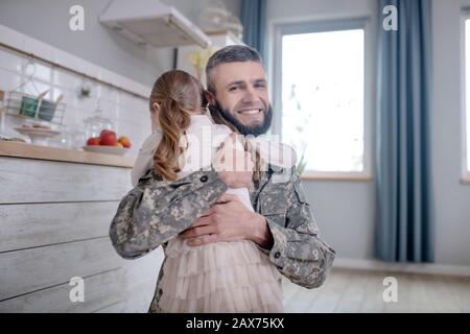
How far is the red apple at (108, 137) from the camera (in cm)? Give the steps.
Edges: (99, 137), (117, 137)
True size ≈ 6.8 cm
Size in pixels = 117 - 99 = 18 px
Focal length ≈ 420 px
Depth = focal length * true size / size in pixels = 420 * 6.8 / 18 = 158.7 cm
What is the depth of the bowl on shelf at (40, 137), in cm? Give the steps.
Edges: (15, 129), (60, 132)
True size ≈ 15.4 cm
Size in pixels = sqrt((60 - 15)^2 + (132 - 129)^2) = 45 px
Depth = focal length * true size / size in pixels = 420 * 15.4 / 45 = 143.7 cm
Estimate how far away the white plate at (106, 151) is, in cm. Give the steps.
Edges: (83, 146), (127, 152)
True size ≈ 15.6 cm
Size in pixels = sqrt((127 - 83)^2 + (152 - 146)^2) = 44 px
Depth = focal length * true size / size in pixels = 420 * 15.6 / 44 = 148.9 cm
